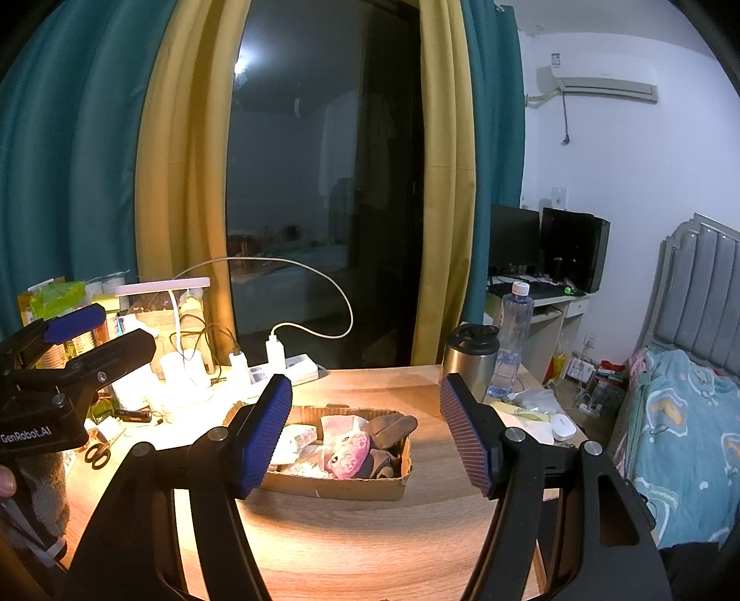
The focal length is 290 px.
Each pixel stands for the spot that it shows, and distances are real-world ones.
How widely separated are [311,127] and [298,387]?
3.007 feet

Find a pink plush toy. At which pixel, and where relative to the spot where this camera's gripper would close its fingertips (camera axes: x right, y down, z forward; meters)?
(348, 456), offset (-0.024, 0.167, 0.209)

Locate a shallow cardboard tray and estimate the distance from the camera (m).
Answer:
(342, 488), 0.290 m

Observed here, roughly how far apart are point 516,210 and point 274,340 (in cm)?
140.8

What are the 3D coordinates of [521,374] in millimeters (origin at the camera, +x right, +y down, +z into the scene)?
(359, 166, 570)

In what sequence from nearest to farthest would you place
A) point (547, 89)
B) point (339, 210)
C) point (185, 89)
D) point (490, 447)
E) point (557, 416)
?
1. point (490, 447)
2. point (557, 416)
3. point (185, 89)
4. point (339, 210)
5. point (547, 89)

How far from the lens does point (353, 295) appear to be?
3.675ft

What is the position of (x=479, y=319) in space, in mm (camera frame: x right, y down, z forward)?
(475, 72, 1119)

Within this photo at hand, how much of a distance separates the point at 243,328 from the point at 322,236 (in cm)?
45.0

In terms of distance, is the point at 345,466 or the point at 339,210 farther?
the point at 339,210

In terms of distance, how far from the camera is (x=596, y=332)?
149.3 cm

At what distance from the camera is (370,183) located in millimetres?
1100

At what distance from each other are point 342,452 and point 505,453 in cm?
32.2

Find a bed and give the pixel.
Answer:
[685,416]

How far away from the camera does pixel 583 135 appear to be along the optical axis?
1.248 meters

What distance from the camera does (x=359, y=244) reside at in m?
1.120

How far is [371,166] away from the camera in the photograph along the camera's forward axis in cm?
107.9

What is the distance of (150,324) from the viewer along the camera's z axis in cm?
45.4

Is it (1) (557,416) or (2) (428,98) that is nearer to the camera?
(1) (557,416)

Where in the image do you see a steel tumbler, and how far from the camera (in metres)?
(470, 358), 0.396 metres

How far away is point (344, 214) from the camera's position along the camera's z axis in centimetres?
109.5

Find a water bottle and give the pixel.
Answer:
(511,342)
